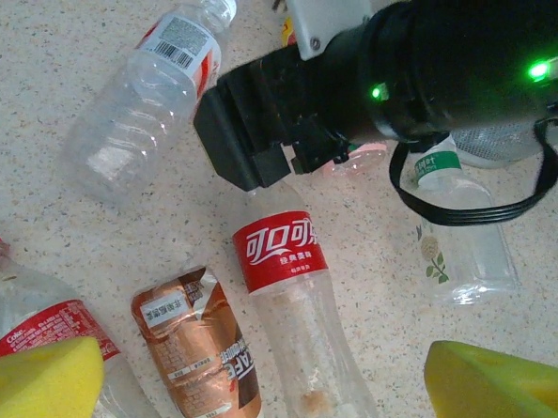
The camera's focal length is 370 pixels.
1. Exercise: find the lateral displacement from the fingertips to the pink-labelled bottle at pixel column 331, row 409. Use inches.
1.8 in right, roughly.
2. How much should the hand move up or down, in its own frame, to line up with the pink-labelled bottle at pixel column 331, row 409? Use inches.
Move 5.5 in down.
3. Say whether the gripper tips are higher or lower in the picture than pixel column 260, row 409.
The gripper tips are higher in the picture.
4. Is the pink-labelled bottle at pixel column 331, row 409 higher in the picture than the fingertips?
No.
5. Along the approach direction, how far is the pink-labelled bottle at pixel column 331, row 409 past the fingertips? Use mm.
Roughly 89 mm ahead of the tips.
